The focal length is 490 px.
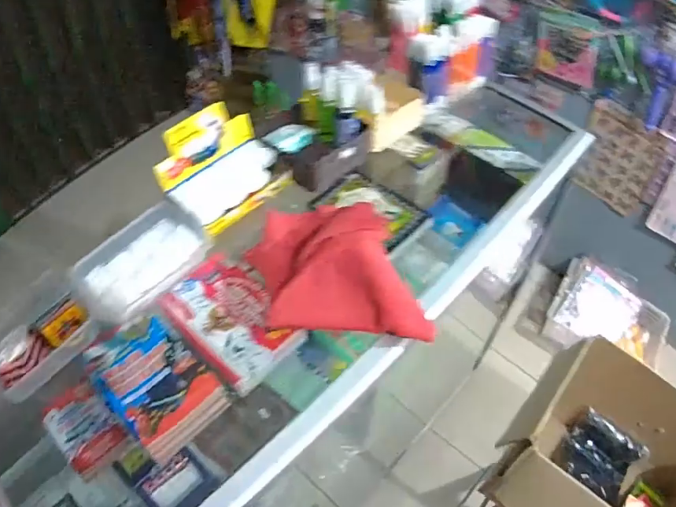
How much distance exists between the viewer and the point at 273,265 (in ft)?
2.02

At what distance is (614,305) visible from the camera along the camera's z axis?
1.64 metres

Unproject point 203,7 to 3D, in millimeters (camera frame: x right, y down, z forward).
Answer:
(-598, -1159, 1989)

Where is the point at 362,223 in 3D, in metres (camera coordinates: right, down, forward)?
(0.031, -0.038, 0.603)

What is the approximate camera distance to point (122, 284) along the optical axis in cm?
56.0

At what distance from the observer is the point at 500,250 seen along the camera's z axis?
1.95m

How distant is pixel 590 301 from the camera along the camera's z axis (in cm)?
166.7

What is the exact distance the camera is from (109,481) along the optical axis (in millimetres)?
725

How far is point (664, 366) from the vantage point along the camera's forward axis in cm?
151.0

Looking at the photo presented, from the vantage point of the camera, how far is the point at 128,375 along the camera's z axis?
0.65 meters

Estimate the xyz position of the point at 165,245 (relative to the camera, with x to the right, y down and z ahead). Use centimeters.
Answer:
(-21.7, -1.3, 58.7)

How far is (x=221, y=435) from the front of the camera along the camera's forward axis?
86.1cm
